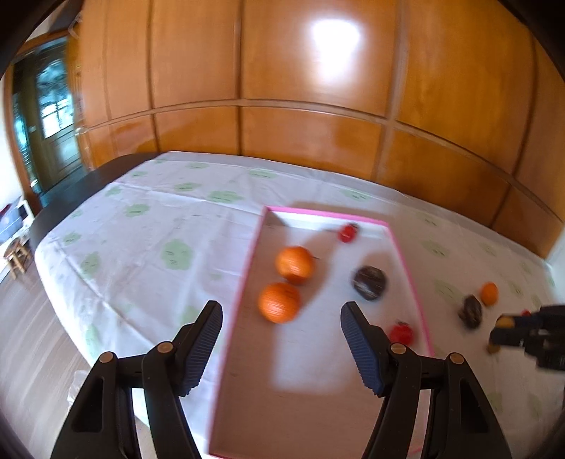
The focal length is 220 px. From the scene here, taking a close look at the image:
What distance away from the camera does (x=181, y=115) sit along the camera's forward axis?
0.551 meters

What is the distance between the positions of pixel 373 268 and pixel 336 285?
0.047 meters

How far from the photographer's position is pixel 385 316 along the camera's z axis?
21.1cm

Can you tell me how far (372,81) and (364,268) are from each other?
1.347 feet

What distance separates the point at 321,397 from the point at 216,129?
2.152ft

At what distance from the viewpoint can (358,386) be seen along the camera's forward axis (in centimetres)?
15.6

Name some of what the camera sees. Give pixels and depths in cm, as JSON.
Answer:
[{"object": "dark wrinkled fruit", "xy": [369, 283], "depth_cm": 21.8}]

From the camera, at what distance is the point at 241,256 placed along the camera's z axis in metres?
0.273

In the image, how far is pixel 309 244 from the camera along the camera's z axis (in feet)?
0.956

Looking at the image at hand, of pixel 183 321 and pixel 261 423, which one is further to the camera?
pixel 183 321

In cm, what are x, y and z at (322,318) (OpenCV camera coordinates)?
(4.2, 7.4, 21.0)

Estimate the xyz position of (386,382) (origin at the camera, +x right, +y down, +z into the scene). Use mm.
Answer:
(36, 47, 58)

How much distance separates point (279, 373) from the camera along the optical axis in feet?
0.543

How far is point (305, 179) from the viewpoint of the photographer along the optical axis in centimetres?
45.0

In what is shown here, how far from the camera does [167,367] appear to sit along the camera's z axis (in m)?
0.061

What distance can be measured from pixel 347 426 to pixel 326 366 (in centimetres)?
6.2

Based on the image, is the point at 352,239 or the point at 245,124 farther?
the point at 245,124

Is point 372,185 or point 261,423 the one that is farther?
point 372,185
